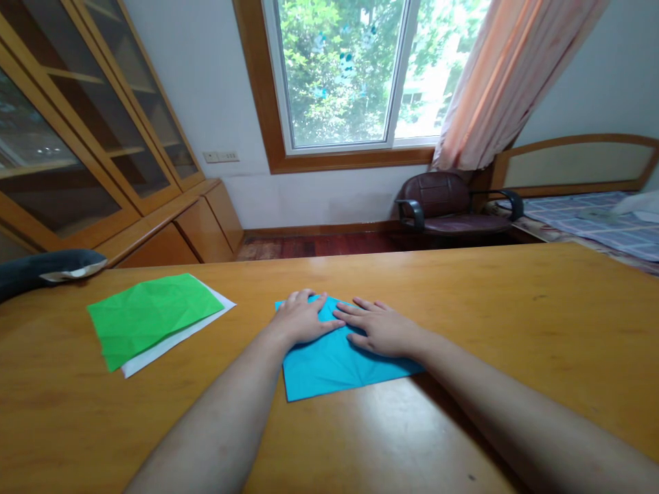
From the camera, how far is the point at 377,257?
0.578 m

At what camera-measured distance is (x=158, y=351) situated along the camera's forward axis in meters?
0.340

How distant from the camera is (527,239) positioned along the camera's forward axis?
1.486m

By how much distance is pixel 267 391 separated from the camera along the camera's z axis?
265 mm

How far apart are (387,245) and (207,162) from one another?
5.188 feet

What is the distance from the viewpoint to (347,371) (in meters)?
0.327

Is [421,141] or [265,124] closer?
[265,124]

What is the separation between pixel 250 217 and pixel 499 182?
1966 millimetres

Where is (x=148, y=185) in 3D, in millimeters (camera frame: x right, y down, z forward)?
(-1468, -664, 1580)

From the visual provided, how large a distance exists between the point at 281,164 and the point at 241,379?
1644 millimetres

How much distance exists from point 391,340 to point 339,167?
1.623m

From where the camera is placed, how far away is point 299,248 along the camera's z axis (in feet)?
5.978

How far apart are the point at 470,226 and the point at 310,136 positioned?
15.477 ft

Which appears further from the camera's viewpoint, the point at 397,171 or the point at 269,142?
the point at 397,171

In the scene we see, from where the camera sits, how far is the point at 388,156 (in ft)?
5.188

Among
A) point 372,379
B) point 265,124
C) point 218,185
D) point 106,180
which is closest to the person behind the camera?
point 372,379

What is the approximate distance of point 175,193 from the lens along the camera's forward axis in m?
1.126

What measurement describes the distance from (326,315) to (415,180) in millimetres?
1624

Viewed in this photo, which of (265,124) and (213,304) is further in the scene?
(265,124)

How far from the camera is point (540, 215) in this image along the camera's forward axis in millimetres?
1484

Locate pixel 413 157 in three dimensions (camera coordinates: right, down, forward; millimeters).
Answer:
(590, -845, 1607)

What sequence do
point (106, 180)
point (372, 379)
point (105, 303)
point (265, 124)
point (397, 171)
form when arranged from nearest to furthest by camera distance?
point (372, 379), point (105, 303), point (106, 180), point (265, 124), point (397, 171)

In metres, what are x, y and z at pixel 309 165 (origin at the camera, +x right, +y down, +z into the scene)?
(-0.156, -0.803, 1.571)
